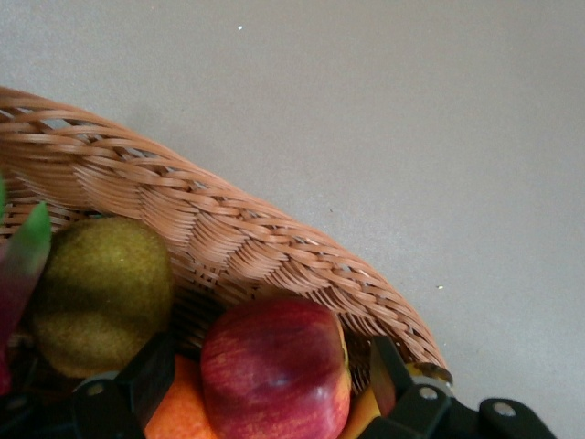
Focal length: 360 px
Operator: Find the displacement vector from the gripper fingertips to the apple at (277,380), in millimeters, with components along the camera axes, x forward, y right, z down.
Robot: -30, 4, -3
